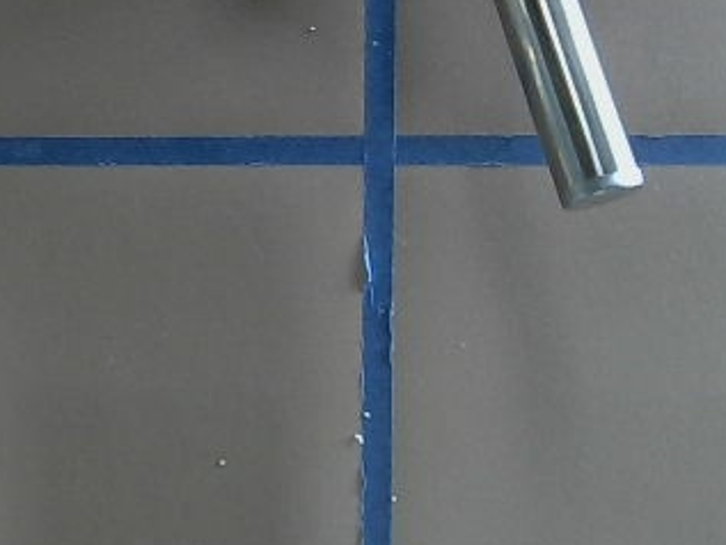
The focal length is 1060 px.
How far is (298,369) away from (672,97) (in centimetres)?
15.2

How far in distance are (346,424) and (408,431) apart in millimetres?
20

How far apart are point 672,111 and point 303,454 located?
0.165 metres

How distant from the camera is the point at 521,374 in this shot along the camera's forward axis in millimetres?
352

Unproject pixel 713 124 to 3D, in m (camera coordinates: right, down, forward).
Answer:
(0.114, -0.048, 0.347)

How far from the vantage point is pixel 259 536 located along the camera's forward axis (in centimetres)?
35.7

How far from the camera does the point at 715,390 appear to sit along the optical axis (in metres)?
0.350

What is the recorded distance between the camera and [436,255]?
35.2cm

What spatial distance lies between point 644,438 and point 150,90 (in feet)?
0.655

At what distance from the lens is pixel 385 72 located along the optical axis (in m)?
0.350

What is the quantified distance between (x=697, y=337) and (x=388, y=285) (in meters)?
0.101

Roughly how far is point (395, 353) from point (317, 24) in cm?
11.3

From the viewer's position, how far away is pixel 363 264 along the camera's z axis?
353mm

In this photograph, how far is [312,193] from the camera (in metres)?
0.352

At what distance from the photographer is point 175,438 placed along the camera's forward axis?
0.357 meters

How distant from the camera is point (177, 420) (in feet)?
1.170

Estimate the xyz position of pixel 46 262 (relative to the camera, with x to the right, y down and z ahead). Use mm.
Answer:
(-107, -3, 357)

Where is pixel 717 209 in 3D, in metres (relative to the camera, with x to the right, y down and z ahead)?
(0.115, -0.021, 0.348)
